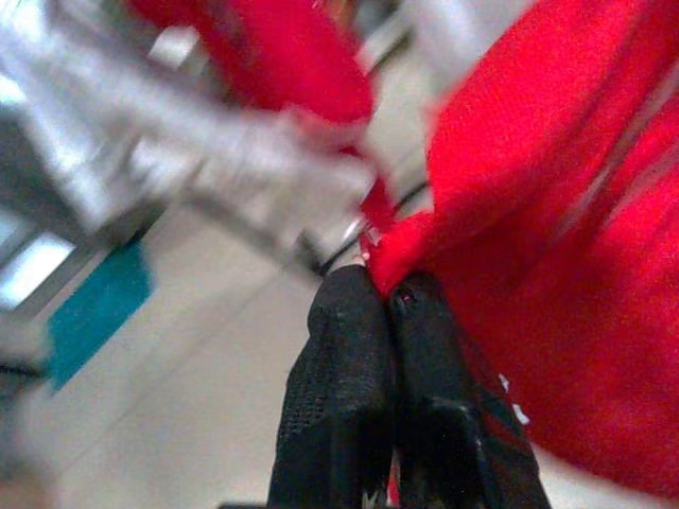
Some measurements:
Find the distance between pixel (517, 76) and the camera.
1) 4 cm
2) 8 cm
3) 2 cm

2) 8 cm

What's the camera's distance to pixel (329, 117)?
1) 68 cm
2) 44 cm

2) 44 cm

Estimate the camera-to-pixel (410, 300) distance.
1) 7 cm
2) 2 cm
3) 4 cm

1) 7 cm

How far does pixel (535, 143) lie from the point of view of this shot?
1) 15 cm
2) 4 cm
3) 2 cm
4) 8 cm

4) 8 cm

